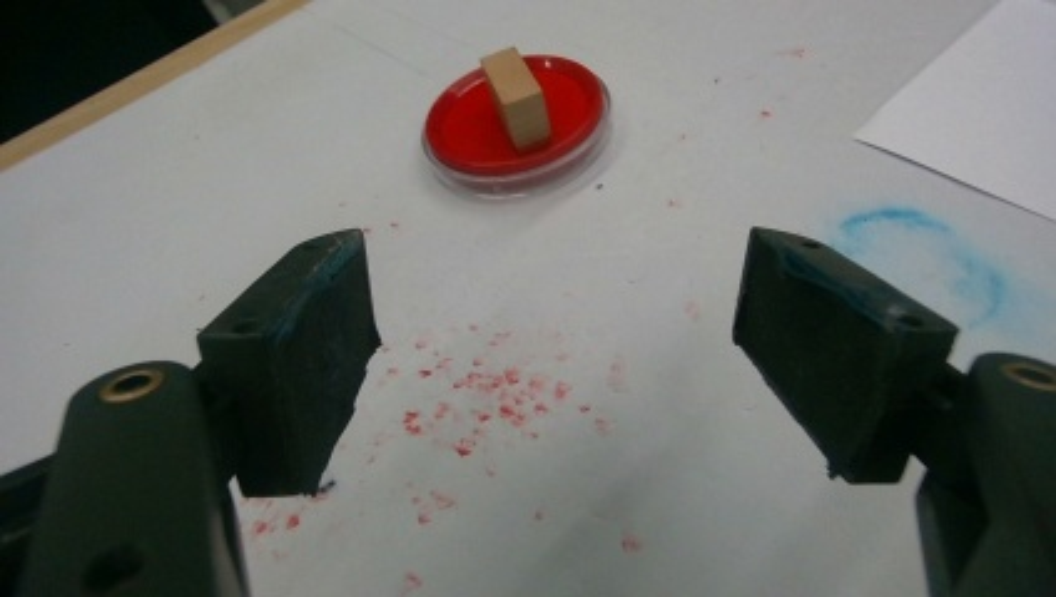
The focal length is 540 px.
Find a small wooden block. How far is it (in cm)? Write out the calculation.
Position in the image: (511, 80)
Opposite edges: (501, 51), (537, 146)
Size in pixels = sqrt((537 - 501)**2 + (146 - 51)**2) = 102 px
Actual size ~ 3.8 cm
Distance = focal length * actual size / size in pixels = 540 * 3.8 / 102 = 20.1 cm
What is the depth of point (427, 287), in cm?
19.4
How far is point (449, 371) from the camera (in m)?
0.171
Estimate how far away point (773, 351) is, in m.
0.099
